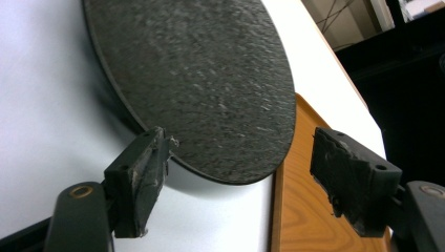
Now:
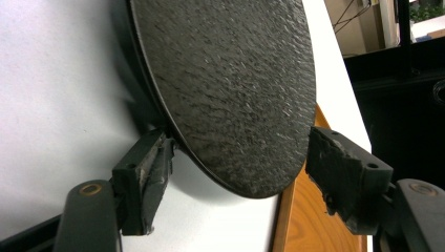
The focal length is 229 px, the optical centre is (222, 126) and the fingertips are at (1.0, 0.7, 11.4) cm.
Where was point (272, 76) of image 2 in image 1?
[245, 76]
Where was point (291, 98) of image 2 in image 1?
[268, 93]
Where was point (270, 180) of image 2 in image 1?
[251, 168]
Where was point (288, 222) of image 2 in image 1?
[283, 208]
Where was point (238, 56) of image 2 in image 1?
[206, 64]
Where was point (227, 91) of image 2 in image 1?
[198, 95]
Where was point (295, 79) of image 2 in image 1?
[270, 76]
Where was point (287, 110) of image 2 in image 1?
[265, 105]
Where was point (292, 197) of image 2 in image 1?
[283, 184]
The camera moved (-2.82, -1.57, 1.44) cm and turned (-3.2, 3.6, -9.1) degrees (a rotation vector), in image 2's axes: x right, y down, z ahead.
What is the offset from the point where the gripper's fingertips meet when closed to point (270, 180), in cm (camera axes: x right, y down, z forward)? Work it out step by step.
Same point in image 1: (251, 168)
Lens distortion: small
Without the rotation = (251, 168) rotated by (3.2, -3.6, 9.1) degrees = (230, 158)
Disparity in x = 230 − 270 = -40 px
Pixels from centre = 230 − 222 = 8 px
Depth = (focal length × move right − pixels from centre × move ahead) ÷ disparity = (229 × (-2.82) − 8 × 1.44) ÷ (-40) = (-645.78 − 11.52) ÷ (-40) = -657.3 ÷ (-40) = 16.4 cm
Right of the camera = (x − centre x) × depth ÷ focal length = (270 − 222) × 16.4 ÷ 229 = 3.4 cm
Down from the camera = (y − centre y) × depth ÷ focal length = (180 − 126) × 16.4 ÷ 229 = 3.9 cm
Offset = (right, down, depth) − fingertips = (3.4, 3.9, 16.4) − (1.0, 0.7, 11.4) = (2.4, 3.2, 5.0) cm
Between the fingers? no
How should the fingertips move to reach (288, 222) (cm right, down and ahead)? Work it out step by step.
Same point in image 1: (283, 208)
Lens distortion: small
Without the rotation = (283, 208) rotated by (3.2, -3.6, 9.1) degrees = (255, 200)
Disparity in x = 255 − 288 = -33 px
Pixels from centre = 255 − 222 = 33 px
Depth = (focal length × move right − pixels from centre × move ahead) ÷ disparity = (229 × (-2.82) − 33 × 1.44) ÷ (-33) = (-645.78 − 47.52) ÷ (-33) = -693.3 ÷ (-33) = 21.0 cm
Right of the camera = (x − centre x) × depth ÷ focal length = (288 − 222) × 21.0 ÷ 229 = 6.1 cm
Down from the camera = (y − centre y) × depth ÷ focal length = (222 − 126) × 21.0 ÷ 229 = 8.8 cm
Offset = (right, down, depth) − fingertips = (6.1, 8.8, 21.0) − (1.0, 0.7, 11.4) = (5.1, 8.1, 9.6) cm
Between the fingers? no
